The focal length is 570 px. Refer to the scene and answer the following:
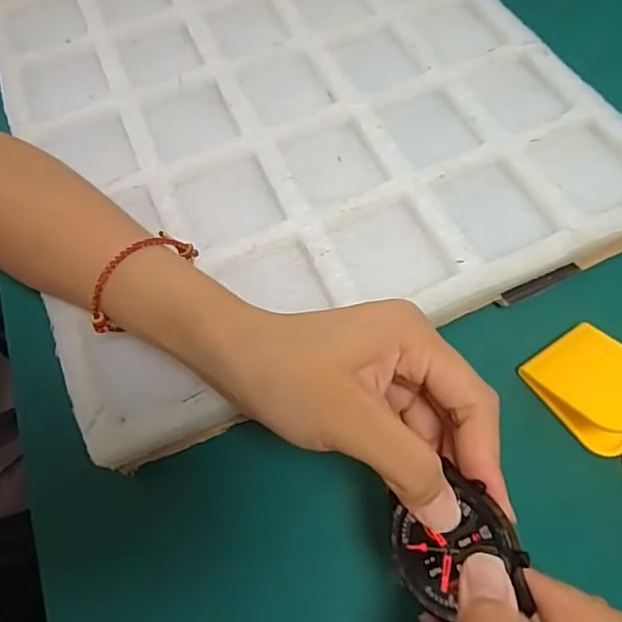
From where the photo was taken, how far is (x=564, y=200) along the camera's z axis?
33.2 cm

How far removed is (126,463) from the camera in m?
0.289

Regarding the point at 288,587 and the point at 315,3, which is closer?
the point at 288,587

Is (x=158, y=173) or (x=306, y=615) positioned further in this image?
(x=158, y=173)

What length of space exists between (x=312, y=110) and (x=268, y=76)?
45 millimetres

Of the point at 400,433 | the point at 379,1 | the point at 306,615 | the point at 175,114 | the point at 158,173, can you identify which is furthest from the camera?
the point at 379,1

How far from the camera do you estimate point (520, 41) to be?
380 mm

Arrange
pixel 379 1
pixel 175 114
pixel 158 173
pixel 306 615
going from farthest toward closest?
pixel 379 1
pixel 175 114
pixel 158 173
pixel 306 615

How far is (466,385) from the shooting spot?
0.226 meters

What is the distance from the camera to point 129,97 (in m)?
0.350

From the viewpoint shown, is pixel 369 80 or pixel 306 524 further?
pixel 369 80

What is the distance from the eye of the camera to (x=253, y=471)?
29.6 cm

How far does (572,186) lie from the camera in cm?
33.5

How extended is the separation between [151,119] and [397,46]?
0.178m

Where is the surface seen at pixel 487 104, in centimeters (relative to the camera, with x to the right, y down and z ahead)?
(11.2, -13.4, 35.6)

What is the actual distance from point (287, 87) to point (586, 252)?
0.210 metres

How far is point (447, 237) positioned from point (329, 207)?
0.067 metres

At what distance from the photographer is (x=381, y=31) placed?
1.272 feet

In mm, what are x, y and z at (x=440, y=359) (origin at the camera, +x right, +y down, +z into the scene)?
(48, 15, 226)

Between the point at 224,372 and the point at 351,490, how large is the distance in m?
0.099

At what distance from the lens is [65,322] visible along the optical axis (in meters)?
0.293

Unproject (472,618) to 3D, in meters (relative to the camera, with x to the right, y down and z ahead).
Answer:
(0.048, 0.091, 0.201)

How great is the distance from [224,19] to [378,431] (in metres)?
0.321
